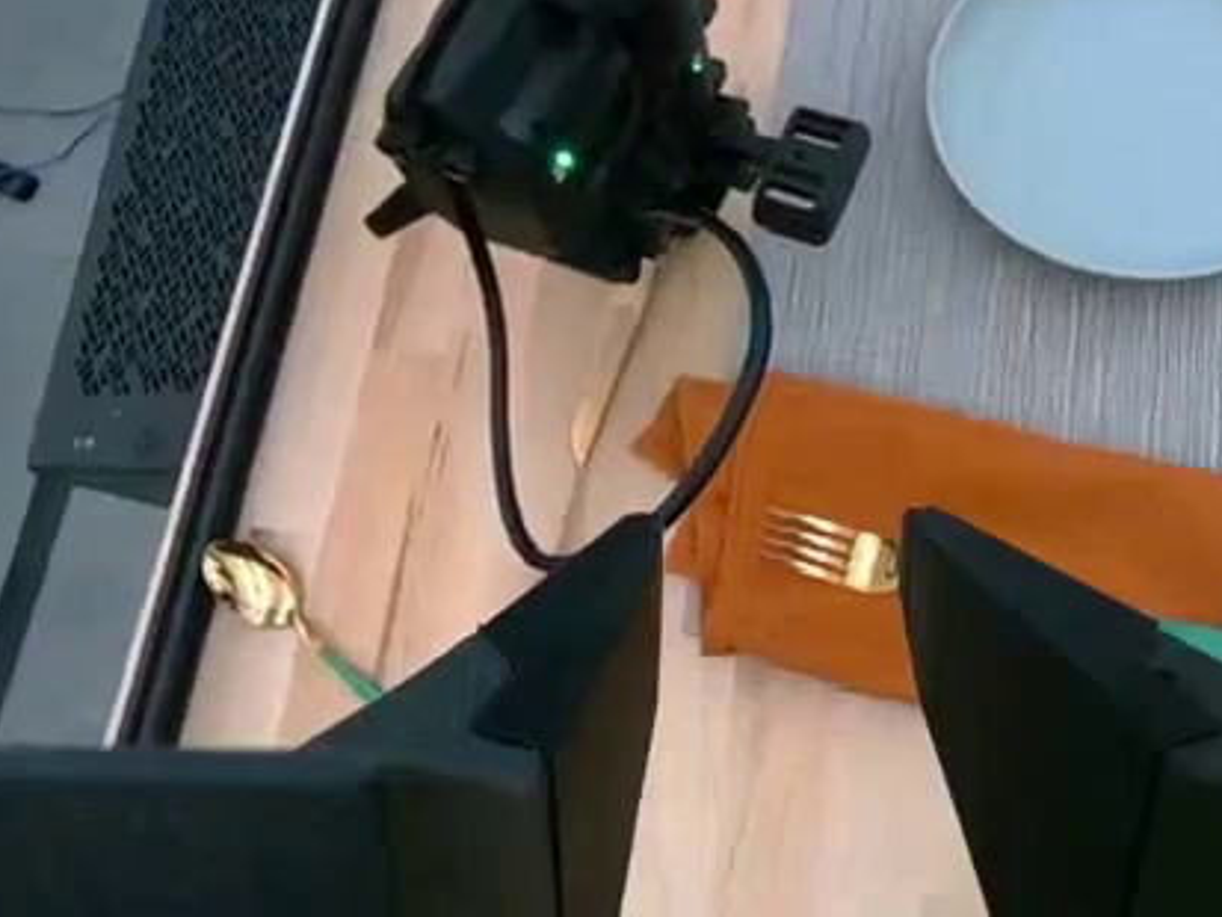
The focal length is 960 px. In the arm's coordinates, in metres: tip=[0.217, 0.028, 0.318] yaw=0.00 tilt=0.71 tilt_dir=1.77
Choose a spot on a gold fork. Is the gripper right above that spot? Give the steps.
Gold fork: at (829, 551)
Where the gripper would land: (856, 690)
Error right in the picture ≈ -0.008 m
Error up in the picture ≈ 0.059 m
Picture right, in the arm's axes = (cos(yaw), sin(yaw)) = (cos(0.00), sin(0.00)) = (1.000, 0.000)
Picture up, in the arm's axes = (-sin(yaw), cos(yaw)) = (0.000, 1.000)
Move = error right × picture right + error up × picture up = -0.008 × (1.000, 0.000) + 0.059 × (0.000, 1.000) = (-0.008, 0.059) m
Target = tip + move = (0.217, 0.028) + (-0.008, 0.059) = (0.209, 0.087) m
Length of the move = √((-0.008)² + 0.059²) = 0.060 m
Lined up (within 0.02 m)? 0.060 ≥ 0.02, so no
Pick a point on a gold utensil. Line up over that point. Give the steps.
Gold utensil: at (252, 581)
Where the gripper would land: (856, 690)
Error right in the picture ≈ -0.290 m
Error up in the picture ≈ 0.054 m
Picture right, in the arm's axes = (cos(yaw), sin(yaw)) = (cos(0.00), sin(0.00)) = (1.000, 0.000)
Picture up, in the arm's axes = (-sin(yaw), cos(yaw)) = (0.000, 1.000)
Move = error right × picture right + error up × picture up = -0.290 × (1.000, 0.000) + 0.054 × (0.000, 1.000) = (-0.290, 0.054) m
Target = tip + move = (0.217, 0.028) + (-0.290, 0.054) = (-0.073, 0.082) m
Length of the move = √((-0.290)² + 0.054²) = 0.295 m
Already lined up (within 0.02 m)? 0.295 ≥ 0.02, so no
